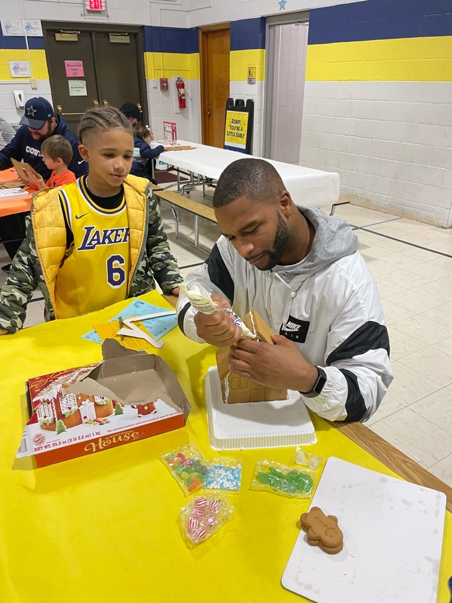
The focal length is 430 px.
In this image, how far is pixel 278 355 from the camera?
39.4 inches

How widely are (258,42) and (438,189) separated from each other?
12.4ft

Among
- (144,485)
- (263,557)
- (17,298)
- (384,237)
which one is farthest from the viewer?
(384,237)

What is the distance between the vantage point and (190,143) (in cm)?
618

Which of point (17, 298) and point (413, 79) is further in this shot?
point (413, 79)

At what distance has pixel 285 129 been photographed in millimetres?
7512

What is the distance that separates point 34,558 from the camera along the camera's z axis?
0.78 meters

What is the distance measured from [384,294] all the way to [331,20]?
403 centimetres

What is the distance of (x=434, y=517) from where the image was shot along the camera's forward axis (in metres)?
0.84

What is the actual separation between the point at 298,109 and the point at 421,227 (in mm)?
3602

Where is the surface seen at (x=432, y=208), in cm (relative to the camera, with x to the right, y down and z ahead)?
(243, -109, 504)

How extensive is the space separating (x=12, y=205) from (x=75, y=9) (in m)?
5.83

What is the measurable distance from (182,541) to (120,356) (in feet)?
1.70

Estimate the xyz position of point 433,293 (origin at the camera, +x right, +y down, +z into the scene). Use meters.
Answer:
(1.68, -0.07, 3.47)

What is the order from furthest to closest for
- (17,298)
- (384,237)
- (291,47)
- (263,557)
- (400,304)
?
(291,47)
(384,237)
(400,304)
(17,298)
(263,557)

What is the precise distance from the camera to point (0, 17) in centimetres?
640

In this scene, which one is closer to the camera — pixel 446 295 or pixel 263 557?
pixel 263 557

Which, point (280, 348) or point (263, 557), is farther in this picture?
point (280, 348)

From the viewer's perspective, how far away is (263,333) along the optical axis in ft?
3.42

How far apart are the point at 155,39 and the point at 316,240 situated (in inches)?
325

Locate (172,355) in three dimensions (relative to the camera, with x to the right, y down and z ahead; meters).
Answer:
(-0.17, 0.17, 1.36)

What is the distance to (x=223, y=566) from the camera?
2.50ft

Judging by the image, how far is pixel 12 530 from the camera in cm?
83
